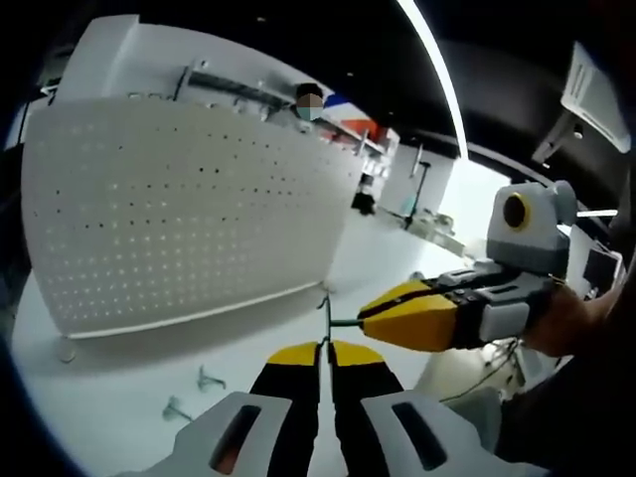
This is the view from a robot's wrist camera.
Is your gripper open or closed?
Nearly closed
How distant is the point at column 376, row 176 from the white perforated mounting plate @ column 179, row 218 in m?
4.79 m
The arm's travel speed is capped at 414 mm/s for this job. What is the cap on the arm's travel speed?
414 mm/s
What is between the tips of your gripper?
A small thin metal hook
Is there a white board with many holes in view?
Yes
